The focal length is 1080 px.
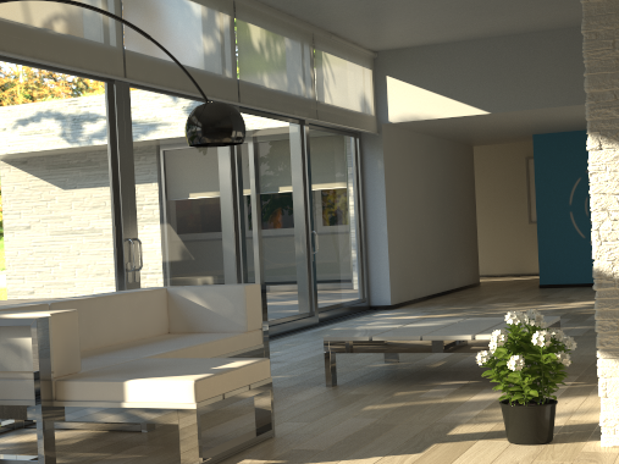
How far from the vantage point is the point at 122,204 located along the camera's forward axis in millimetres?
7472

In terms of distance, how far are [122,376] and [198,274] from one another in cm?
404

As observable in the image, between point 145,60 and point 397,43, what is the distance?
5.14 m

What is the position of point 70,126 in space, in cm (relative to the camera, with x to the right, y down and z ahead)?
(-156, -69, 699)

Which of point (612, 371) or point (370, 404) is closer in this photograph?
point (612, 371)

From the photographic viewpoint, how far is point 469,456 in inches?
174

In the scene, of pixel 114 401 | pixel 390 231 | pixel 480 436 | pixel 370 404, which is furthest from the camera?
pixel 390 231

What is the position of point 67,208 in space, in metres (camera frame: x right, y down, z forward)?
(-1.56, -0.15, 6.92)

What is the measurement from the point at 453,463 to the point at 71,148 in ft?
12.2

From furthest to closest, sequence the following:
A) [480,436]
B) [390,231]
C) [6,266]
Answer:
[390,231] → [6,266] → [480,436]

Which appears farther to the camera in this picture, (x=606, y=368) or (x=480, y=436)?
(x=480, y=436)

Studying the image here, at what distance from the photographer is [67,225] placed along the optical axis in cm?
690

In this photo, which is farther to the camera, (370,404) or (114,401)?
(370,404)

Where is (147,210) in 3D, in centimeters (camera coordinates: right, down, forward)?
(-119, -16, 787)

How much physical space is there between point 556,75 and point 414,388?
669cm

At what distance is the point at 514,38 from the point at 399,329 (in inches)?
249

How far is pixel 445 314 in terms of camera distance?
11790mm

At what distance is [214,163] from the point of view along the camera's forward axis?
8.94m

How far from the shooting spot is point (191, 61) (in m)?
8.49

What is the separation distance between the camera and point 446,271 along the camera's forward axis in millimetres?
15355

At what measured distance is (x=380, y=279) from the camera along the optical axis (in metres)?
12.9

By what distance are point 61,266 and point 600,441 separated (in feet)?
11.9

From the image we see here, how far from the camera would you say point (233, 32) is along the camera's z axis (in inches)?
365
